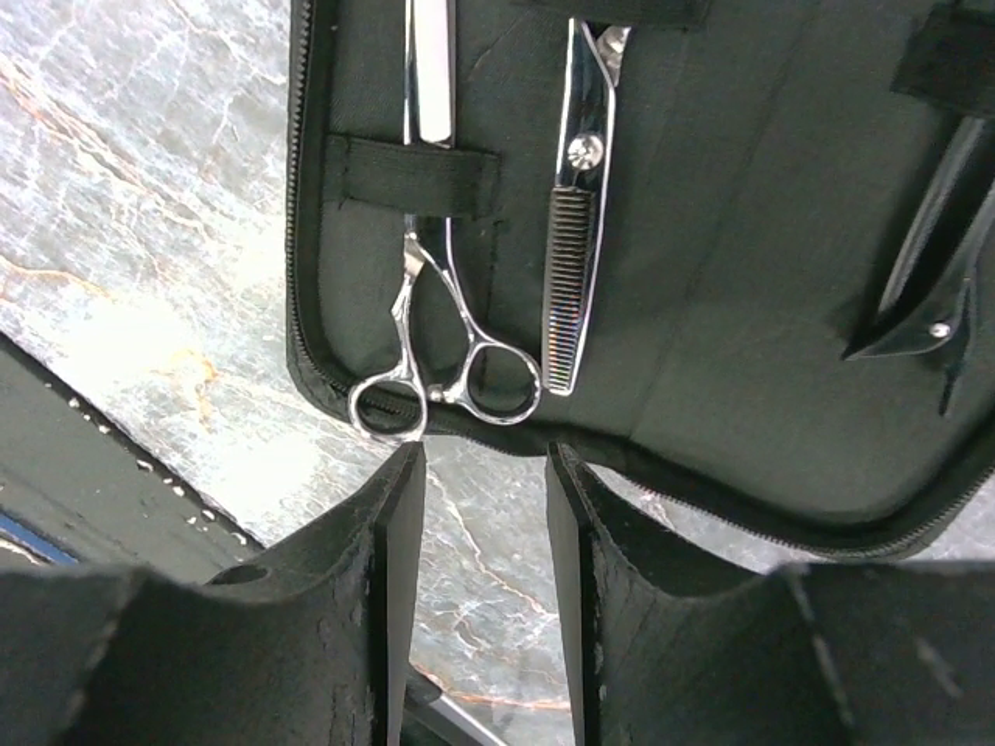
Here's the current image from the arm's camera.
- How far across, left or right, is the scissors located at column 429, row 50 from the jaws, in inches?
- 0.5 in left
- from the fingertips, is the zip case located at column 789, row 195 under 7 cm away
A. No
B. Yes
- A.
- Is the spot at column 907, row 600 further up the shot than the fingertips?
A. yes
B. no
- B.
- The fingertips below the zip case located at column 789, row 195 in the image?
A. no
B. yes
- B.
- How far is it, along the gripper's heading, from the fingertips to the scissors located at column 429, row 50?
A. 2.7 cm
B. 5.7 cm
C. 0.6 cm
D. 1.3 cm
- B.
